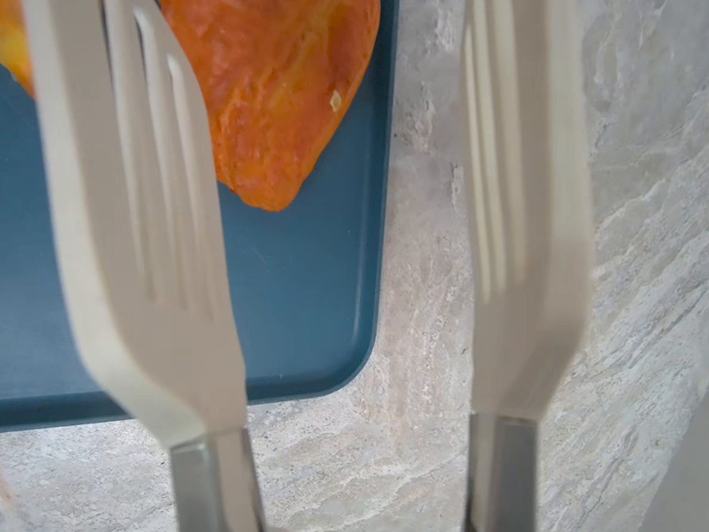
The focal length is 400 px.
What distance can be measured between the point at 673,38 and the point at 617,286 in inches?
6.36

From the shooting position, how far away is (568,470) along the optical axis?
0.321m

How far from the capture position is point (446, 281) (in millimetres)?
257

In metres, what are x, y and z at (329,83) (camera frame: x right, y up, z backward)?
(-0.011, 0.074, -0.188)

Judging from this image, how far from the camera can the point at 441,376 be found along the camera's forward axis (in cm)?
26.5

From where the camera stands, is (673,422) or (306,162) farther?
(673,422)

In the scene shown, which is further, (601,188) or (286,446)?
(601,188)

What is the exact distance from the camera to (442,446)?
10.76 inches

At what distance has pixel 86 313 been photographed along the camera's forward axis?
0.051m

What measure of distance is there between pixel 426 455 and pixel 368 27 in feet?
0.790

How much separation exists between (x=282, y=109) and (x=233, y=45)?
0.088 feet

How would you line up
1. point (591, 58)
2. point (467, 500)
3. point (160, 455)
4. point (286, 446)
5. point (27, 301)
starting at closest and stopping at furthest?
point (467, 500) → point (27, 301) → point (160, 455) → point (286, 446) → point (591, 58)

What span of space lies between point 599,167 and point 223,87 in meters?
0.252

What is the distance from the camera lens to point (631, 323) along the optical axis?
0.320 m

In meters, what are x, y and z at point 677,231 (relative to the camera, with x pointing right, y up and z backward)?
(0.257, 0.024, -0.321)

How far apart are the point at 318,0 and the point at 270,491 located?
0.237 m

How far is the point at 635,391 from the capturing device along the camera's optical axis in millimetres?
334

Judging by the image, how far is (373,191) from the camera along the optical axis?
0.741 feet

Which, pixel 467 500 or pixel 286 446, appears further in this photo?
pixel 286 446

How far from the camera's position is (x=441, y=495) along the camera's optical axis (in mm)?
279

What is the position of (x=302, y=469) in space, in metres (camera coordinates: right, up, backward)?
(-0.033, -0.120, -0.240)

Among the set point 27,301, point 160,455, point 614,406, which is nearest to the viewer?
point 27,301

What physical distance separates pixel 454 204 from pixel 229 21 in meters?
0.150
